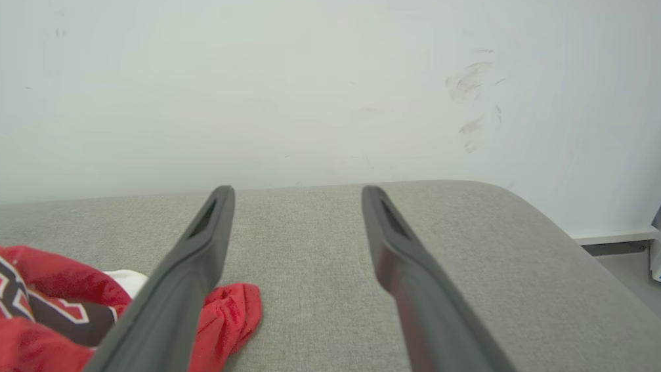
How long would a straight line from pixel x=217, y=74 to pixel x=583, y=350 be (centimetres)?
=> Around 60.4 centimeters, point to point.
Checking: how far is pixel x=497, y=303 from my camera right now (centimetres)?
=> Approximately 30.4 centimeters.
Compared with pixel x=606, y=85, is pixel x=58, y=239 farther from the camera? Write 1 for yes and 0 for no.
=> 0
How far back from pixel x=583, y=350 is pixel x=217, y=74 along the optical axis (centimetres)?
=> Close to 29.5 centimeters.
